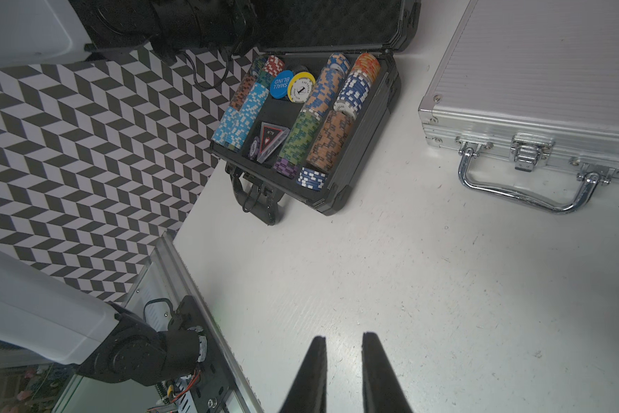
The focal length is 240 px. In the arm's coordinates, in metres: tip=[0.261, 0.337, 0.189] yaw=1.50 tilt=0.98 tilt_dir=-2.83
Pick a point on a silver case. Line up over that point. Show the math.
Silver case: at (543, 82)
Where the gripper would land: (408, 330)
Error right in the image ~ 0.141 m
Error up in the image ~ 0.176 m
Image right, in the arm's axes = (cos(yaw), sin(yaw)) = (cos(1.50), sin(1.50)) = (0.071, 0.997)
Image up, in the arm's axes = (-sin(yaw), cos(yaw)) = (-0.997, 0.071)
Move = error right * image right + error up * image up = 0.141 * (0.071, 0.997) + 0.176 * (-0.997, 0.071) = (-0.165, 0.153) m
Goal = tip + move = (0.261, 0.337) + (-0.165, 0.153) = (0.096, 0.490) m
Length of the move = sqrt((-0.165)**2 + 0.153**2) = 0.225 m
Lined up to begin with (within 0.02 m)? 0.225 >= 0.02, so no
